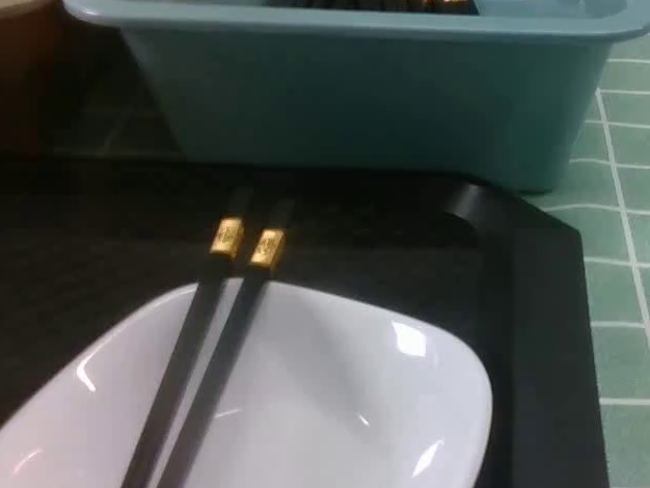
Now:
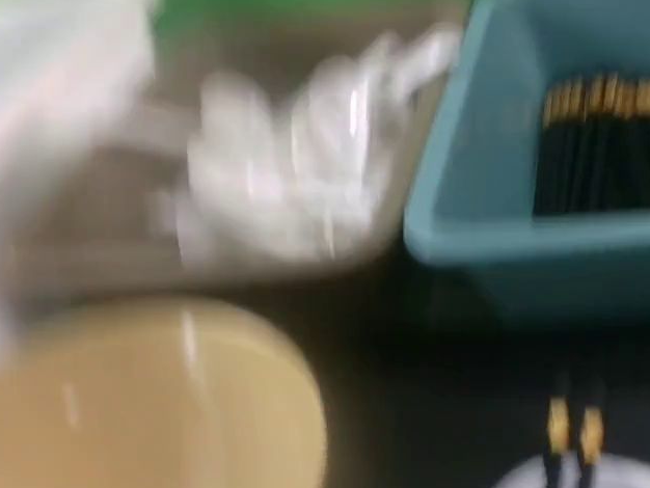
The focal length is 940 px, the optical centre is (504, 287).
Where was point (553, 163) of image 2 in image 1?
hidden
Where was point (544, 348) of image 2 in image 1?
[231, 187]
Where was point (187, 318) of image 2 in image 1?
out of view
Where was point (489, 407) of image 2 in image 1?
[149, 237]
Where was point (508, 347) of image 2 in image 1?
[186, 182]
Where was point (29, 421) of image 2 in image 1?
out of view
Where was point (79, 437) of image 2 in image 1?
out of view
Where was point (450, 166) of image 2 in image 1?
out of view
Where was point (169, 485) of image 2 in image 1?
out of view
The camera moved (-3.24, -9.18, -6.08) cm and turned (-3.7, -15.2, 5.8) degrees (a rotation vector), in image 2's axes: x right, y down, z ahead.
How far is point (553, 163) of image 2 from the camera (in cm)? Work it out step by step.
In image 1: hidden, so can't triangulate
Estimated depth ≈ 57.1 cm
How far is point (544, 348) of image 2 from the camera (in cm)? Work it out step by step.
In image 1: (231, 187)
Lens distortion: small
Corrected for the turn = (231, 187) rotated by (3.7, 15.2, -5.8) degrees = (475, 145)
Shift in y = 145 - 348 = -203 px
Pixels from centre = 145 - 287 = -142 px
Depth = (focal length · move down - pixels from centre · move ahead) / shift = (940 · (-9.18) - (-142) · (-6.08)) / (-203) = (-8629.2 - 863.36) / (-203) = -9492.56 / (-203) = 46.8 cm
